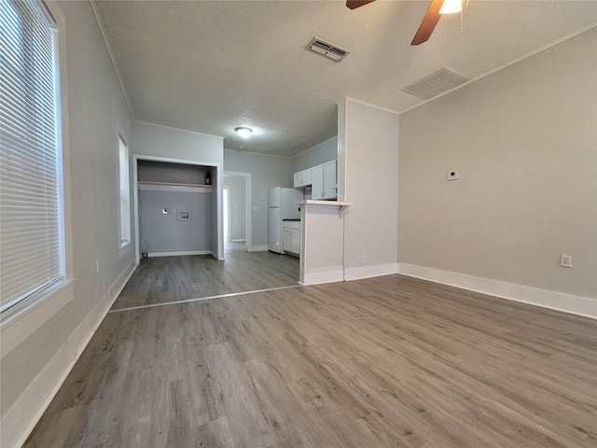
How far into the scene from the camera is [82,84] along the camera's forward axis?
168cm

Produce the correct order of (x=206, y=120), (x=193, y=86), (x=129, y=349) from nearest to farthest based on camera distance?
(x=129, y=349) → (x=193, y=86) → (x=206, y=120)

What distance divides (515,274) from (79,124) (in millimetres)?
4177

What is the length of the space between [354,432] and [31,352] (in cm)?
142

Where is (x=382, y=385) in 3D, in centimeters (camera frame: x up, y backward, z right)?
(-87, -126, 45)

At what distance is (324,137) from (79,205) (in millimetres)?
4407

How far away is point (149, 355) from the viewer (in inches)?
59.7

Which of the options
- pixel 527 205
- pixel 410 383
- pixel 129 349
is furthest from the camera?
pixel 527 205

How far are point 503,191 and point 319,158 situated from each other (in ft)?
12.0

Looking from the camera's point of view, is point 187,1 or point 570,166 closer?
point 187,1

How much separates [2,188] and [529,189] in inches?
154

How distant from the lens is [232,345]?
1.65 meters

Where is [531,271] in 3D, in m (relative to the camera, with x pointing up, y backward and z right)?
(-0.49, -2.46, 2.44)

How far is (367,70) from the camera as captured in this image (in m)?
2.66

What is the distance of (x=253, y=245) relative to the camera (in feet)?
20.5

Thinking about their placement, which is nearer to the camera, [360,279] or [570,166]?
[570,166]

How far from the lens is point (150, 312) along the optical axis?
7.25ft

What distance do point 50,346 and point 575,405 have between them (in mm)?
2569

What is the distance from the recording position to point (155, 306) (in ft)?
7.71

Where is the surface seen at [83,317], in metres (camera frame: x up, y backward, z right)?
(-0.64, -1.60, -1.47)

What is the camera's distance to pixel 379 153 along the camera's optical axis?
12.0 feet

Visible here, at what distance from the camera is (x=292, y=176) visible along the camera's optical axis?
6.73 metres

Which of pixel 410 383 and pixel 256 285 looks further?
pixel 256 285
